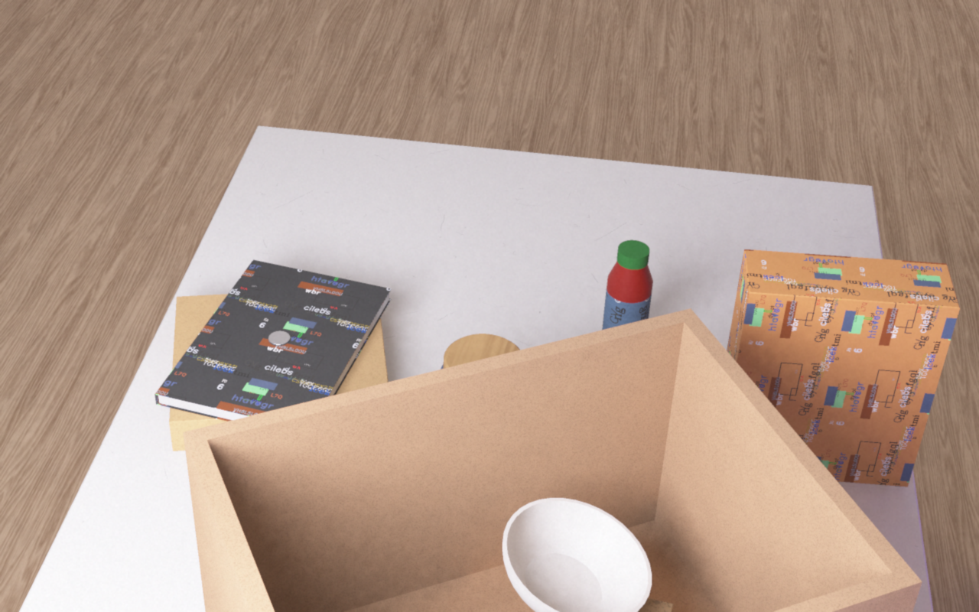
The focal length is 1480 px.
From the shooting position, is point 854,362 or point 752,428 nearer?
point 752,428

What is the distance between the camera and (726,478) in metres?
1.126

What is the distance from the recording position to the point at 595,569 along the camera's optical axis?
1130mm

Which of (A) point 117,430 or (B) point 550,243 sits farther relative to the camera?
(B) point 550,243

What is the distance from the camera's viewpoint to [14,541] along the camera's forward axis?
2067 mm

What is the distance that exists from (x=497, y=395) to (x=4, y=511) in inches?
49.13

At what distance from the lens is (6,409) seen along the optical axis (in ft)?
7.481

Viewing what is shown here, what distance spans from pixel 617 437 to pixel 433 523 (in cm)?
16.3

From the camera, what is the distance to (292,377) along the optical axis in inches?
52.35

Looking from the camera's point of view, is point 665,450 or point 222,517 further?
point 665,450

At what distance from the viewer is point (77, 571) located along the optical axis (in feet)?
3.951

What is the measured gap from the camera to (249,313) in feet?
4.596

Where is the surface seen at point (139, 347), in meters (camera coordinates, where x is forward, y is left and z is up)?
(2.409, 0.570, -0.068)

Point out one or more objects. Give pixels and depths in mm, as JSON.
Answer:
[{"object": "coin", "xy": [279, 338], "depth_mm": 1369}, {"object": "book", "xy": [264, 370], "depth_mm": 1336}]

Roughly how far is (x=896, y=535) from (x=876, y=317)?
201 millimetres

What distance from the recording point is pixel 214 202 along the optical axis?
9.018 feet

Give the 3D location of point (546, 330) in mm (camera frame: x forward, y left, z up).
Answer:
(1475, -57, -25)

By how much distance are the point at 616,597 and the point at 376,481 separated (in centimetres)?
20.0
